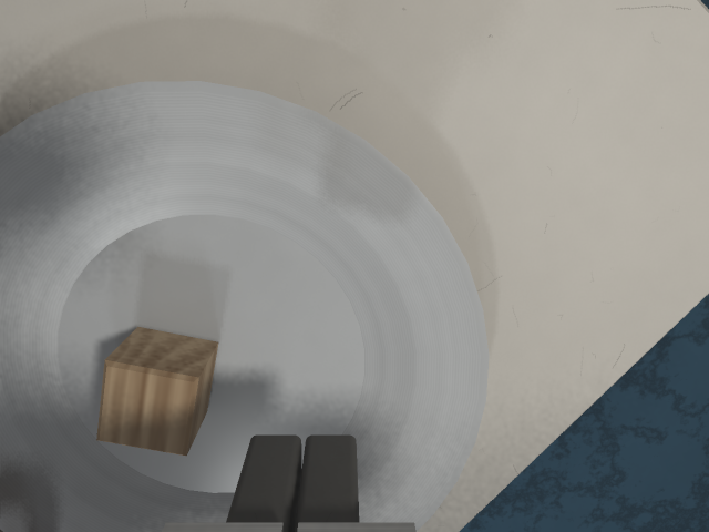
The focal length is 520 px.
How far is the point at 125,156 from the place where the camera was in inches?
6.93

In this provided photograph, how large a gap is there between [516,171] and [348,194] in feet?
0.21

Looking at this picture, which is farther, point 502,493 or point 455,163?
point 502,493

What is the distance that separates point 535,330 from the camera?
0.693ft

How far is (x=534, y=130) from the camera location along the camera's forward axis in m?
0.19

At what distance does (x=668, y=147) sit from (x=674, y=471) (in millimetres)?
1239

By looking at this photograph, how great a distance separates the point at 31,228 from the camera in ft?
0.60

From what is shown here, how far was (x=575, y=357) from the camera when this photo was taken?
21.5cm

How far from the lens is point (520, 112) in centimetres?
18.8

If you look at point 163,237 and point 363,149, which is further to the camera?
point 163,237

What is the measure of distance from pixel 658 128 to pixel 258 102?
5.70 inches

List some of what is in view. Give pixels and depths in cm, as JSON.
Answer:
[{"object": "block", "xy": [156, 390], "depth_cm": 17.5}, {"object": "plate", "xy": [238, 269], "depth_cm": 19.7}]

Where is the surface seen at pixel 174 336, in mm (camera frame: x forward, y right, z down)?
(200, -70, 27)

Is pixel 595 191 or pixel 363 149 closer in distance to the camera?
pixel 363 149

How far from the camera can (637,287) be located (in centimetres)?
20.7

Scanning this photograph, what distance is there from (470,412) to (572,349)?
0.05 metres

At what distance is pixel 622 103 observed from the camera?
0.615ft

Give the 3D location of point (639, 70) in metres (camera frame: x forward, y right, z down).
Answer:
(0.184, 0.102, -0.070)
